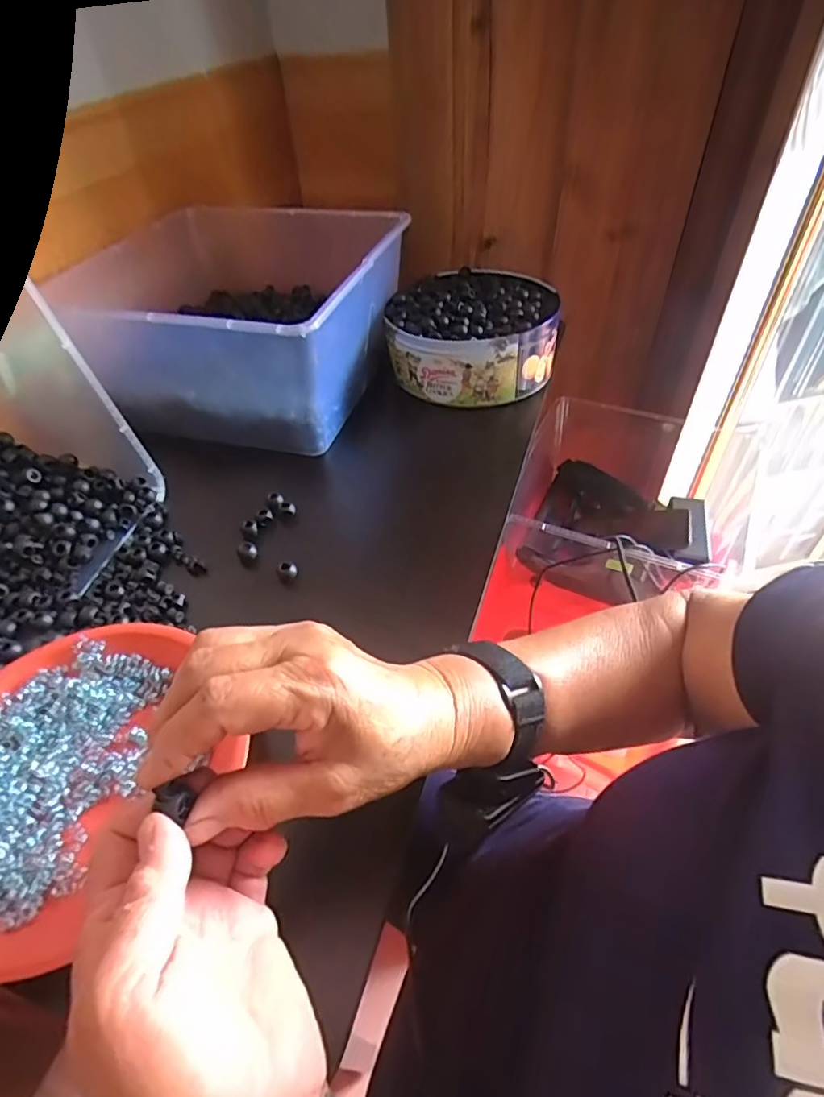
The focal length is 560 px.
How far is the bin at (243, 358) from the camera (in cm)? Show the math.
Edges: (42, 288), (398, 288)
Real size ≈ 39.4 cm
Size in the image = 398 − 42 = 356 px
Distance from the camera = focal length × real size / size in the image = 560 × 39.4 / 356 = 62.0 cm
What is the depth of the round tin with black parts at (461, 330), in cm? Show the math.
Edges: (385, 339), (557, 339)
Real size ≈ 19.7 cm
Size in the image = 557 − 385 = 172 px
Distance from the camera = focal length × real size / size in the image = 560 × 19.7 / 172 = 64.1 cm
